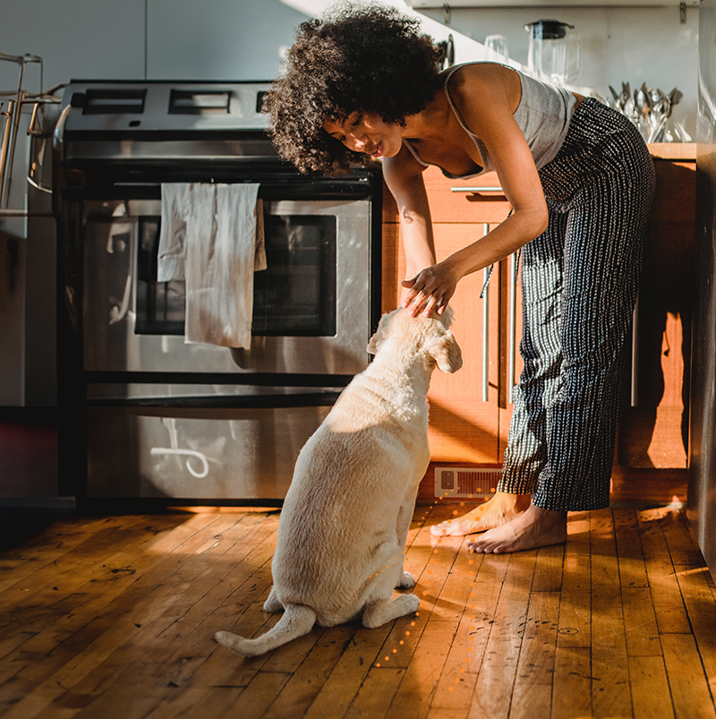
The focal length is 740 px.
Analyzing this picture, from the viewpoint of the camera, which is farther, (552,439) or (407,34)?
(552,439)

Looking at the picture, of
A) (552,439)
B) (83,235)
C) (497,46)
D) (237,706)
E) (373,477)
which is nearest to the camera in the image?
(237,706)

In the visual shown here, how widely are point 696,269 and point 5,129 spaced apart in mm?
2995

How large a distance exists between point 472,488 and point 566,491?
1.76 ft

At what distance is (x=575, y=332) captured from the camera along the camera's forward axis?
2016 mm

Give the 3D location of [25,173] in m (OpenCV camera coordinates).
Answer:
(-1.65, -0.92, 3.67)

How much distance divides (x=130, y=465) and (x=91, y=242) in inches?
29.0

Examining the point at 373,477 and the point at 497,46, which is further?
the point at 497,46

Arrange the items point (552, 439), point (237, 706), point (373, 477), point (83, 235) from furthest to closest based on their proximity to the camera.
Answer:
point (83, 235) > point (552, 439) > point (373, 477) > point (237, 706)

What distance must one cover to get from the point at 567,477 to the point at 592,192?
2.50ft

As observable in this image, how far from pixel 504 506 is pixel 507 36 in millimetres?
1945

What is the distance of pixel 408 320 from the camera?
5.15 feet

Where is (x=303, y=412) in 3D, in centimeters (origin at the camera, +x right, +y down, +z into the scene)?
(-18, 17, 240)

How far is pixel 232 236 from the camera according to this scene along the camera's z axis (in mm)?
2338

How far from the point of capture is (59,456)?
2.44m

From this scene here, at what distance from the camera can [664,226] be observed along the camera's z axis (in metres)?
2.33

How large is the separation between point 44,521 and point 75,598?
759 mm

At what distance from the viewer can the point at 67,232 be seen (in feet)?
7.89

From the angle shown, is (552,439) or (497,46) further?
(497,46)

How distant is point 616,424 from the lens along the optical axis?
2.04 m

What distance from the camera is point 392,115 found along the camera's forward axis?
1.63 m

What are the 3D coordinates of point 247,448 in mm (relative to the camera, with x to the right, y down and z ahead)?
(-361, 289, 2416)

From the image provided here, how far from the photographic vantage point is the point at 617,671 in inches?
51.0
